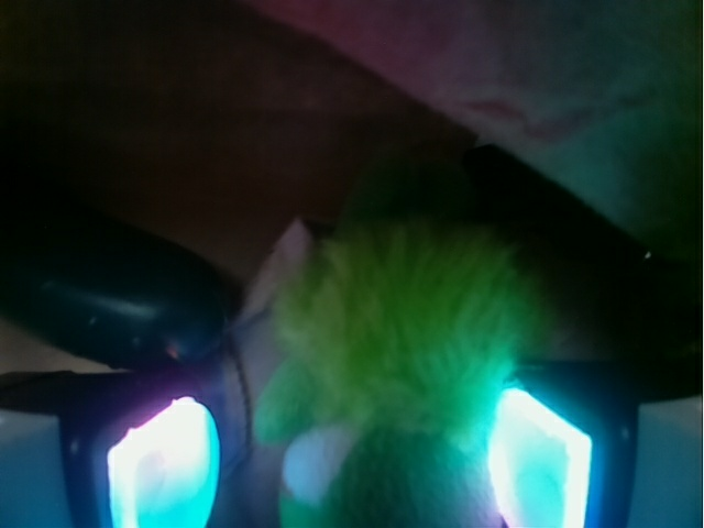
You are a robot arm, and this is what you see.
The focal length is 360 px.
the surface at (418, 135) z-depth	9.0 cm
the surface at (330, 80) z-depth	8.1 cm
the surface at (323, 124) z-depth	8.4 cm
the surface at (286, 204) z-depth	8.7 cm
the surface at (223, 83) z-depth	7.8 cm
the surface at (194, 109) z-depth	7.9 cm
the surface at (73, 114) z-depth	7.5 cm
